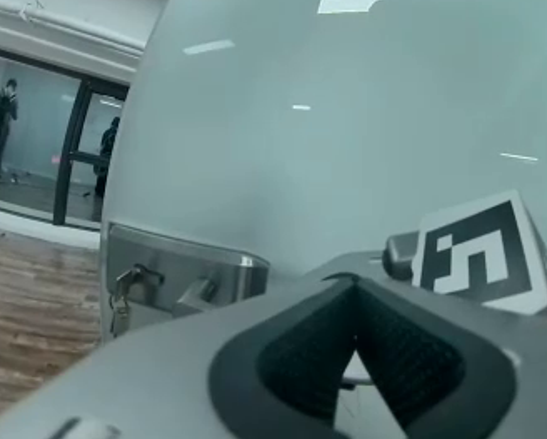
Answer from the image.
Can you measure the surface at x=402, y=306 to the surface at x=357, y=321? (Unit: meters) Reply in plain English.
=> approx 0.032 meters
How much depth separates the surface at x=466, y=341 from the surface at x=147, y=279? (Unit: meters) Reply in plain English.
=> The surface at x=147, y=279 sits 0.203 meters further back.
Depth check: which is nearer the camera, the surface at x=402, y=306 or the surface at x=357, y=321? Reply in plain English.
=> That's the surface at x=402, y=306.
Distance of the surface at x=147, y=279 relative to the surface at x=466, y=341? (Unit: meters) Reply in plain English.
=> Somewhere around 0.264 meters.
